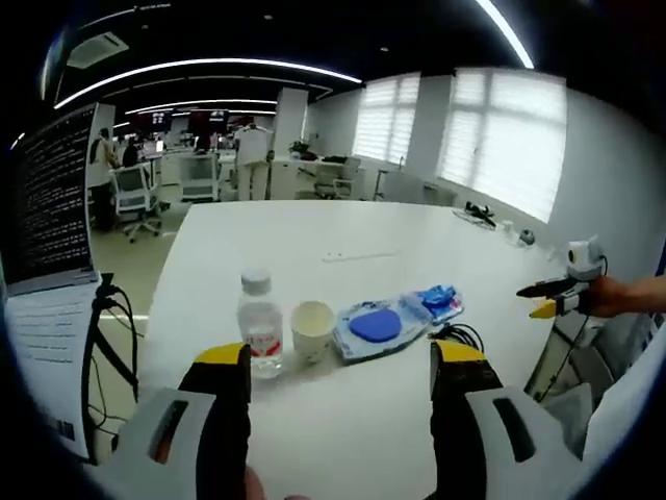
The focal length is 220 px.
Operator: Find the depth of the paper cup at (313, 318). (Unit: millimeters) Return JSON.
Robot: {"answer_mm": 304}
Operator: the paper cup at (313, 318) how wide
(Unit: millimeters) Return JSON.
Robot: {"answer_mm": 53}
